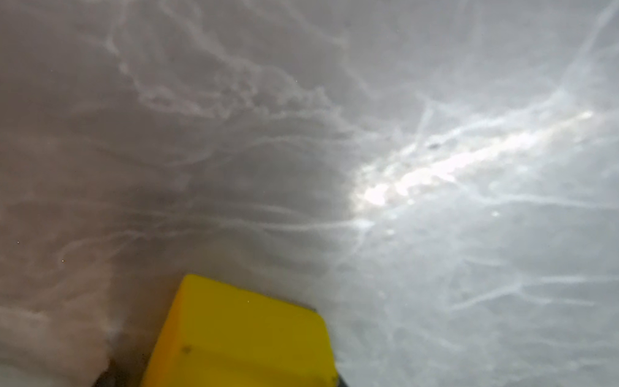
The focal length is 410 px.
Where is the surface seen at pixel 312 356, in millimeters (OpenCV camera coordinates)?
(0, 28, 82)

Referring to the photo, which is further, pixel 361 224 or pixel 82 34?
pixel 361 224

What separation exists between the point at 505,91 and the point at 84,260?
7.7cm

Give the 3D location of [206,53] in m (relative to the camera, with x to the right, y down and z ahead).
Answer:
(-0.015, -0.019, 0.058)

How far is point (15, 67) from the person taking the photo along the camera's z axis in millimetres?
53

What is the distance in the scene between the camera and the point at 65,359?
0.087 m

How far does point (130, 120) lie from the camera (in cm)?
6.1

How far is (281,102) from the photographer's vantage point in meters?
0.064

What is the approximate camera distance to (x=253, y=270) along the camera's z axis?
0.081m

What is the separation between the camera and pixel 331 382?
0.082 m

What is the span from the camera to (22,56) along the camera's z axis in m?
0.053

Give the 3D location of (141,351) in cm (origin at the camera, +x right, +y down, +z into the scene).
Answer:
(-3.7, 3.3, 8.8)

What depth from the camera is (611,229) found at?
0.287 ft

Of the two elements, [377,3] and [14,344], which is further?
[14,344]

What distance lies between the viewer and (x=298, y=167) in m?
0.071

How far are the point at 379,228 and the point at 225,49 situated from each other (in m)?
0.041

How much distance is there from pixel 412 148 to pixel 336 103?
0.015m

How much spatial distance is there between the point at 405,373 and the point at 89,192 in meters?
0.078
